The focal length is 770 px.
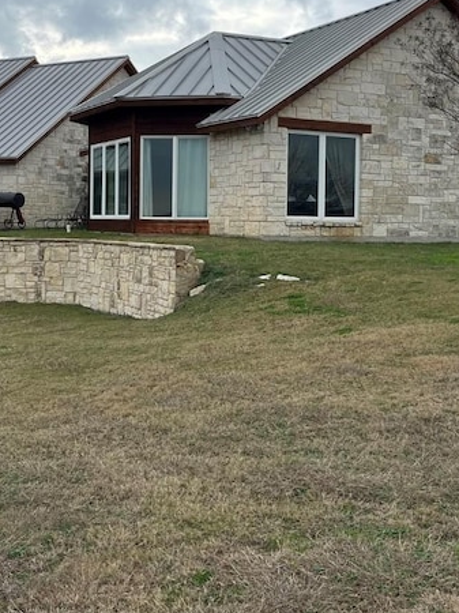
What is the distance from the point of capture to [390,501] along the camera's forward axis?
178 inches

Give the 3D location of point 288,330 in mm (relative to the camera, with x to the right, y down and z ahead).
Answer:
(715, 275, 9466)

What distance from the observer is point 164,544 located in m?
4.08

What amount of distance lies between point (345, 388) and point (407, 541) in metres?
2.94

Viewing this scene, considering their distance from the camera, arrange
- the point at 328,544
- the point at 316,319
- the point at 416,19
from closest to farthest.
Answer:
the point at 328,544 → the point at 316,319 → the point at 416,19

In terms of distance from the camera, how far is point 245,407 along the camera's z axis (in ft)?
21.5

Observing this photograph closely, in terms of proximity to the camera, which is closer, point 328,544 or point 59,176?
point 328,544

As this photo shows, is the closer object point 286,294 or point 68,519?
point 68,519

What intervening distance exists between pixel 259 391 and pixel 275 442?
1414 millimetres

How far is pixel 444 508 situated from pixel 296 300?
648cm

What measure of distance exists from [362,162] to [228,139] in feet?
10.2

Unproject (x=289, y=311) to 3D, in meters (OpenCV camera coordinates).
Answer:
(0.80, 0.05, 10.32)

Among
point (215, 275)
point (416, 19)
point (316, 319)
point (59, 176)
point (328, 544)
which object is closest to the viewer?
point (328, 544)

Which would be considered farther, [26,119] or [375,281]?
[26,119]

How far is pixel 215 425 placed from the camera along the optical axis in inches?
241

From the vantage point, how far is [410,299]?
10.4m

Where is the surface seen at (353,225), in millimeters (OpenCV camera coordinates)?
(2788, -1821, 17171)

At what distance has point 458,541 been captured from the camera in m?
3.99

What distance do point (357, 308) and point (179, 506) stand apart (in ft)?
19.7

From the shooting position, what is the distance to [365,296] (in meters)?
10.7

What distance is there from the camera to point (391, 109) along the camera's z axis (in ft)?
56.2

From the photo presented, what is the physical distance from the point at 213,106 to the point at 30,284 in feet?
20.0

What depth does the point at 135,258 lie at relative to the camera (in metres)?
12.9
